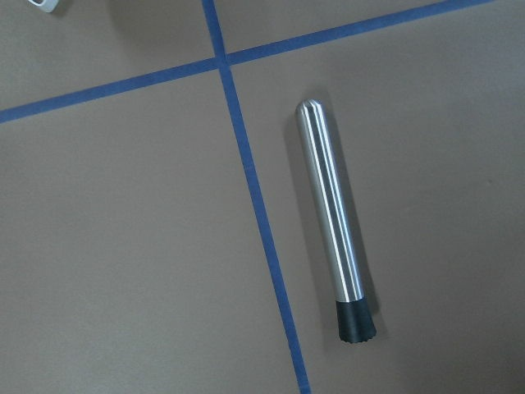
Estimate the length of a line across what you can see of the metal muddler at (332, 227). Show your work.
Actual size ≈ 20.6 cm
Edge pixels: (303, 102), (359, 341)
Size in the image = √((359 − 303)² + (341 − 102)²) = 245 px
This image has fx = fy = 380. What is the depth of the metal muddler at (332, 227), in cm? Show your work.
Distance from the camera = focal length × actual size / size in the image = 380 × 20.6 / 245 = 32.0 cm
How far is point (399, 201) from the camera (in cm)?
34.0
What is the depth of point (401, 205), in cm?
34.1
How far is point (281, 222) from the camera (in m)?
0.337
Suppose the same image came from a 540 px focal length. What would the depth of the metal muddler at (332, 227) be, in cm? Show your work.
Distance from the camera = focal length × actual size / size in the image = 540 × 20.6 / 245 = 45.4 cm
